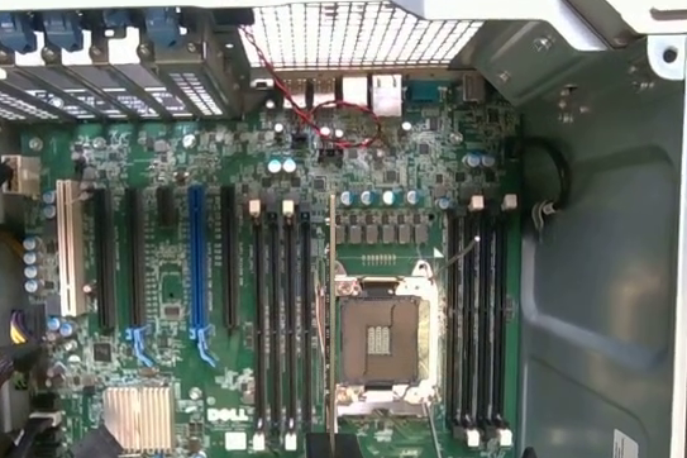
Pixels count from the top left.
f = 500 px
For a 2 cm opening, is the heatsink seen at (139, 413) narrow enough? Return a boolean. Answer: false
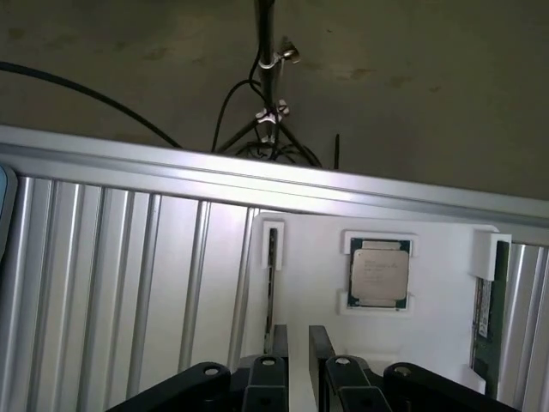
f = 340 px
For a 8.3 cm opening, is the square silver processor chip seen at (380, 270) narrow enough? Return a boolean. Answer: true
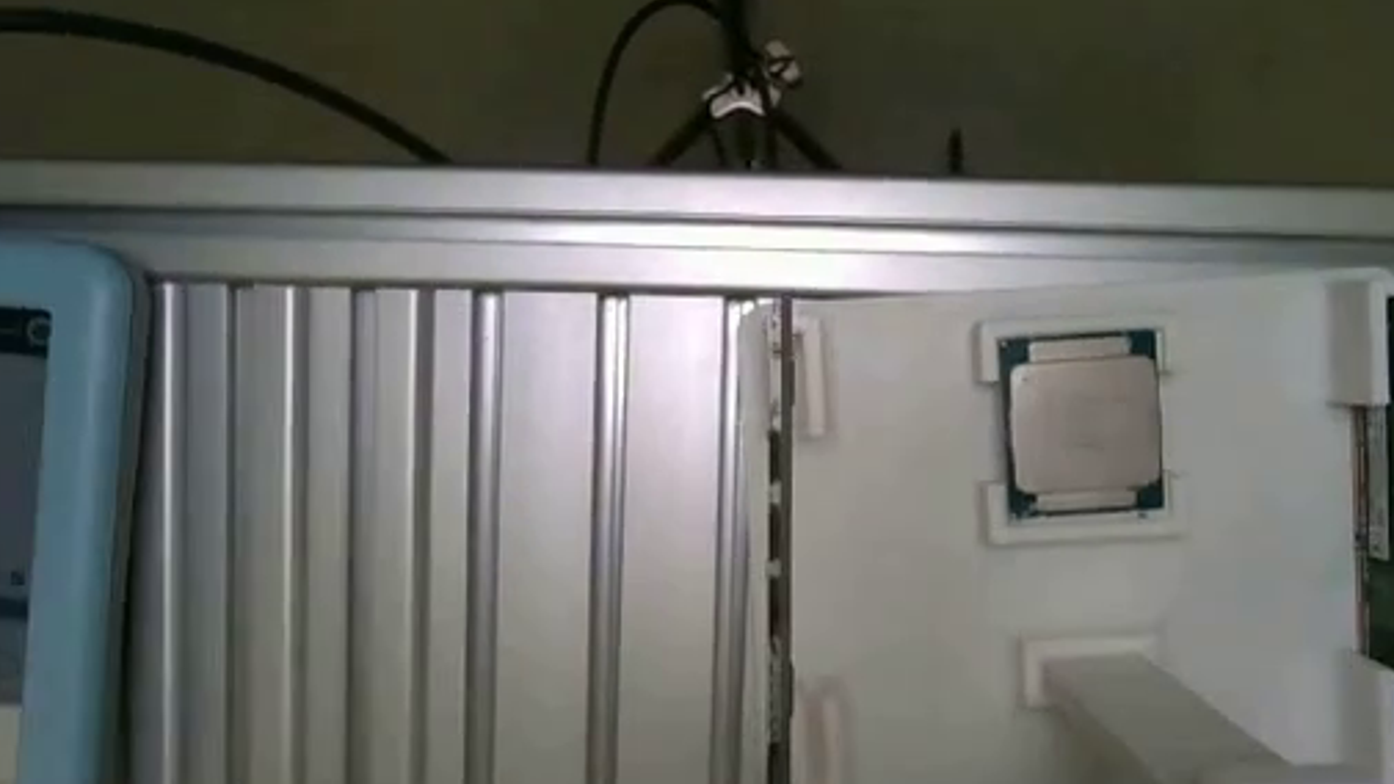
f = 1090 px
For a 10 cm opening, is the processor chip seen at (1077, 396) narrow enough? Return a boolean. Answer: true
